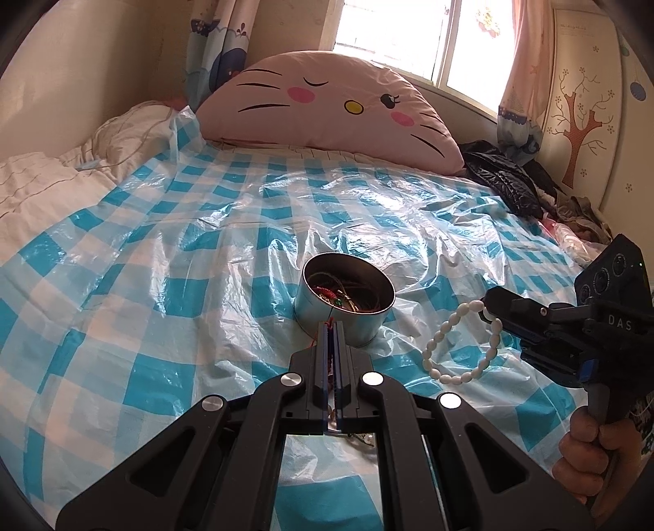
What is the distance between the camera and the pink cat-face pillow seen at 327,106? Roughly is fine.
Answer: Around 77 cm
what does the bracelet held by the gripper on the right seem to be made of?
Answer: it seems to be made of round, pale pearl-like beads.
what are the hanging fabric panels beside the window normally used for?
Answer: they're curtains, used to block light and give privacy at the window.
Where along the depth axis is the spot at pixel 364,53, counting from the camera? Roughly is fine.
Answer: Around 102 cm
Identify the one closer to the camera: the spot at pixel 341,138 or the spot at pixel 262,173.
Answer: The spot at pixel 262,173
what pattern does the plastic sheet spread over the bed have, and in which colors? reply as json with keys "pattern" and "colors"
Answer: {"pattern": "checkered", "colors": ["blue", "white"]}
